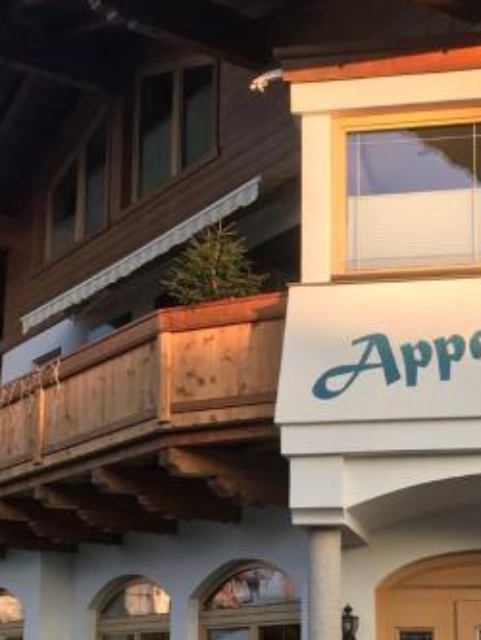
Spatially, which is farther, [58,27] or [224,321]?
[58,27]

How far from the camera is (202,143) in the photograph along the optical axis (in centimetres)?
1419

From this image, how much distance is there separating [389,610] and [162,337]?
3235 millimetres

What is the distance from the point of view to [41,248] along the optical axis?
59.5 feet

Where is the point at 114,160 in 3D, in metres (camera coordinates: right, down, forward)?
(-1.67, -2.11, 16.12)

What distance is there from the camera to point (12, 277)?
62.5 ft

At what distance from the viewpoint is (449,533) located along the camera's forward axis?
33.7 feet

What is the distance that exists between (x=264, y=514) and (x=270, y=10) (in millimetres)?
5263

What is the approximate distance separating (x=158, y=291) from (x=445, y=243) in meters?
6.10

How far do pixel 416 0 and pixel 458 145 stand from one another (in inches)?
51.5

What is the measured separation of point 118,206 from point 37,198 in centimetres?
301

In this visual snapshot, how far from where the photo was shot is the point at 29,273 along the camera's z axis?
720 inches

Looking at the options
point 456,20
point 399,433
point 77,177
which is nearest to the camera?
point 399,433

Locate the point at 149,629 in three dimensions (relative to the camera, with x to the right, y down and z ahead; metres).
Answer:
(-1.06, 3.58, 13.47)

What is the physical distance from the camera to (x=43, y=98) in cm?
1722

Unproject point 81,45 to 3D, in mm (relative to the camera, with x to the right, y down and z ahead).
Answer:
(-1982, -3436, 15368)

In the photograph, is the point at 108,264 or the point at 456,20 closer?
the point at 456,20

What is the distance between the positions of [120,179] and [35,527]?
4.96 metres

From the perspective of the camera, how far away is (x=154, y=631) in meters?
13.4

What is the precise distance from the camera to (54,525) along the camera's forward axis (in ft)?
43.9

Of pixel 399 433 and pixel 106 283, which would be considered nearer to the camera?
pixel 399 433

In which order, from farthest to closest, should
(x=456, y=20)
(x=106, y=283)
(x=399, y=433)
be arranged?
1. (x=106, y=283)
2. (x=456, y=20)
3. (x=399, y=433)

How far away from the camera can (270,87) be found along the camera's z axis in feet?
42.2
